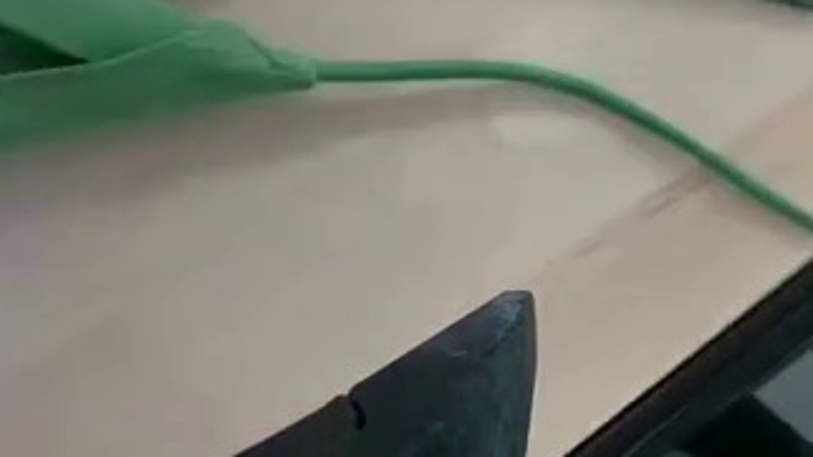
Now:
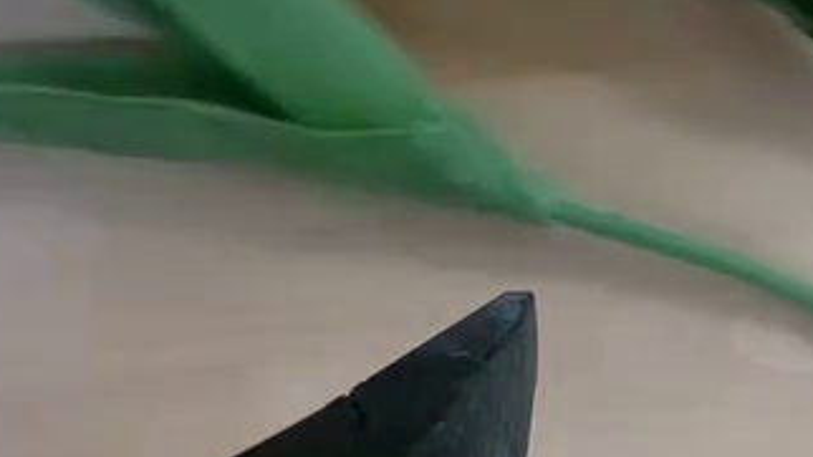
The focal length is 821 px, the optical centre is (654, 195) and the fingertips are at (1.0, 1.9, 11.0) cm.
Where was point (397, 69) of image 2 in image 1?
out of view
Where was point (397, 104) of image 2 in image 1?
[160, 23]
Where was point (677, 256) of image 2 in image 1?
[427, 79]
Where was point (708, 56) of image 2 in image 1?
out of view
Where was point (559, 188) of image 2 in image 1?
[311, 52]
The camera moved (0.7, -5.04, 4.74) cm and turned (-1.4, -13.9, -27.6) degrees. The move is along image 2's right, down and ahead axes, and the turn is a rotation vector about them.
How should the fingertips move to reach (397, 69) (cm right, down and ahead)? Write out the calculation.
In image 1: out of view, so can't triangulate
Depth ≈ 10.6 cm
Right of the camera = (x - centre x) · depth / focal length = (397 - 654) · 10.6 / 821 = -3.3 cm
Down from the camera = (y - centre y) · depth / focal length = (69 - 195) · 10.6 / 821 = -1.6 cm
Offset = (right, down, depth) - fingertips = (-3.3, -1.6, 10.6) - (1.0, 1.9, 11.0) = (-4.3, -3.5, -0.4) cm
Would closing now pinch that exact spot? no
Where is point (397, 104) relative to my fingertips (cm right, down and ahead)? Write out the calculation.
In image 1: (160, 23)
Lens distortion: small
With the camera's turn undone = (160, 23) rotated by (1.4, 13.9, 27.6) degrees = (515, -129)
Parallax in y = -129 - 104 = -233 px
Pixels from centre = -129 - 195 = -324 px
Depth = (focal length · move down - pixels from centre · move ahead) / parallax = (821 · (-5.04) - (-324) · 4.74) / (-233) = (-4137.84 - (-1535.76)) / (-233) = -2602.08 / (-233) = 11.2 cm
Right of the camera = (x - centre x) · depth / focal length = (397 - 654) · 11.2 / 821 = -3.5 cm
Down from the camera = (y - centre y) · depth / focal length = (104 - 195) · 11.2 / 821 = -1.2 cm
Offset = (right, down, depth) - fingertips = (-3.5, -1.2, 11.2) - (1.0, 1.9, 11.0) = (-4.5, -3.1, 0.2) cm
Would closing now pinch that exact spot? no
